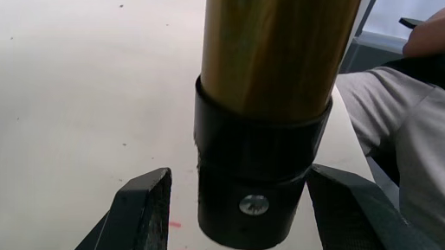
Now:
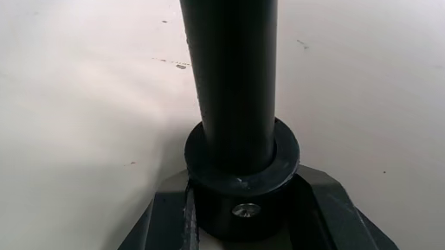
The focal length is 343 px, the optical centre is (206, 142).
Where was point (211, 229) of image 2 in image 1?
on the gripper
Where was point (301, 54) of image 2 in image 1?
hidden
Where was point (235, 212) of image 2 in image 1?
on the gripper
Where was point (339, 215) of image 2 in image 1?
on the gripper
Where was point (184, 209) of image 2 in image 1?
on the gripper
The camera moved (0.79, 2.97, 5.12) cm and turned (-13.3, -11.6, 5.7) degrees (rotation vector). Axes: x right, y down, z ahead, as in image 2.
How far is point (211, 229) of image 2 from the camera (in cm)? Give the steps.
Same point in image 1: it moves with the camera, so can't triangulate
Depth ~ 8.8 cm
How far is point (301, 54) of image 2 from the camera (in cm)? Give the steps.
Same point in image 1: hidden, so can't triangulate
Depth ~ 14.9 cm
